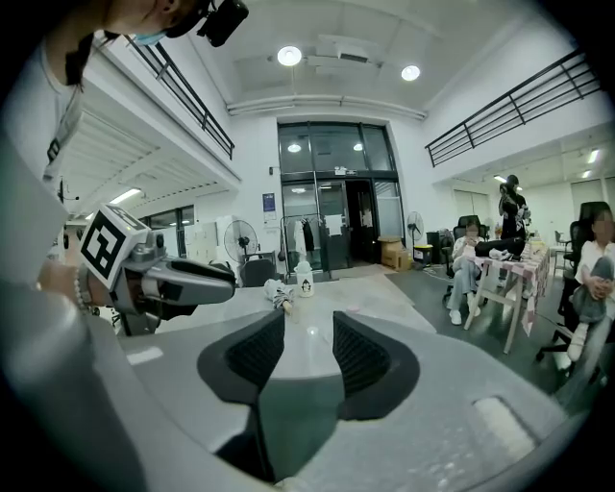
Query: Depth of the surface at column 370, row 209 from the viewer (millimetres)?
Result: I'd say 3916 millimetres.
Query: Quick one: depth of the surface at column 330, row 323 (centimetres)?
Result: It's roughly 48.0 centimetres from the lens.
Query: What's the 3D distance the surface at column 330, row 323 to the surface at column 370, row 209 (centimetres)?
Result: Straight line: 402.9 centimetres.
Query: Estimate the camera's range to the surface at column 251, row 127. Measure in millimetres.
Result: Roughly 3324 millimetres from the viewpoint.
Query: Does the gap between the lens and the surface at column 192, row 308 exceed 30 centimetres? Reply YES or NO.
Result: NO.
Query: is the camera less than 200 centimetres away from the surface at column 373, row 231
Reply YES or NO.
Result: NO.
